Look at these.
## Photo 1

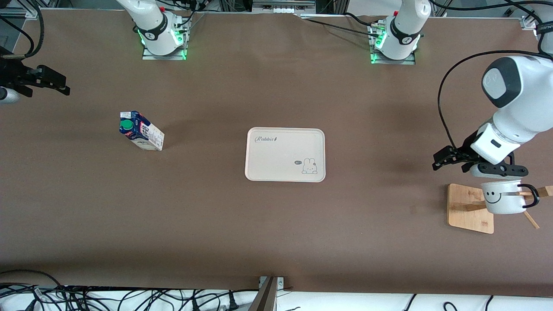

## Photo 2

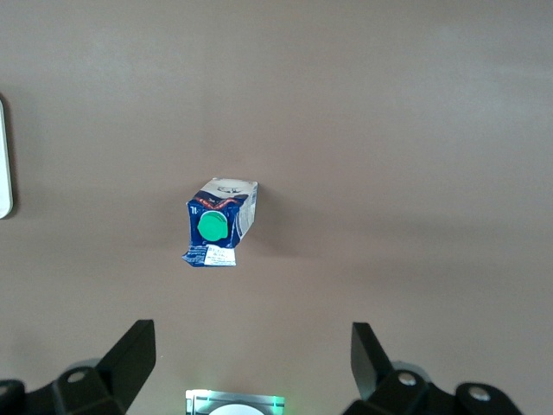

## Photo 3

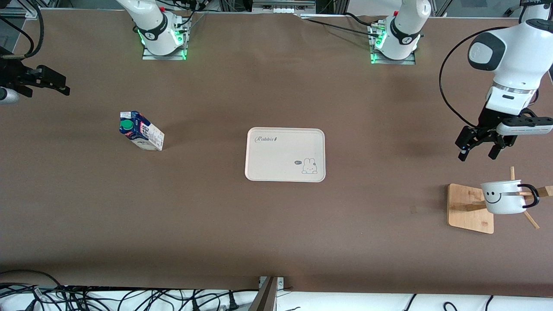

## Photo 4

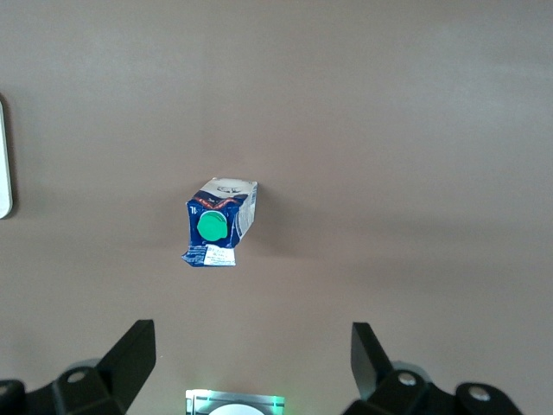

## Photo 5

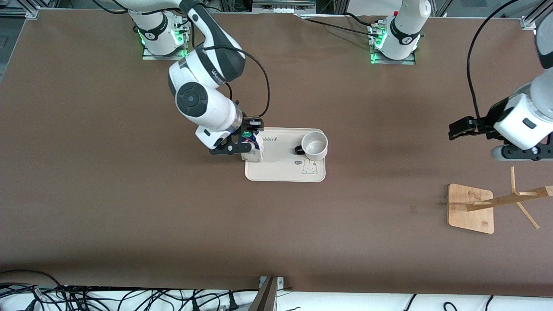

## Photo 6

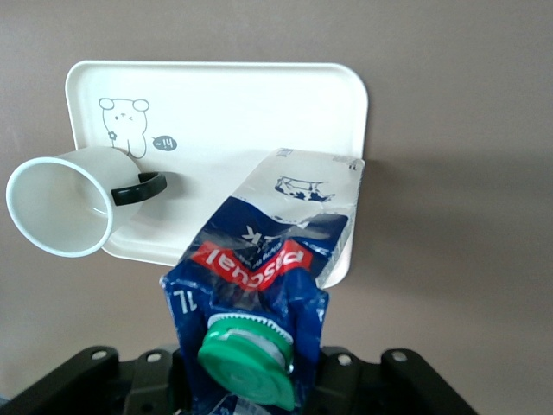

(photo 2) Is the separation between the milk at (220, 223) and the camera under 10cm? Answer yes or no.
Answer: no
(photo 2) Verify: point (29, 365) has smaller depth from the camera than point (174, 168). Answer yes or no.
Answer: no
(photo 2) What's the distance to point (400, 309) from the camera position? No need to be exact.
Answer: 61cm
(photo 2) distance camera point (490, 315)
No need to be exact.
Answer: 61cm
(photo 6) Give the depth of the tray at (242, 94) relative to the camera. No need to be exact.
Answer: 31cm
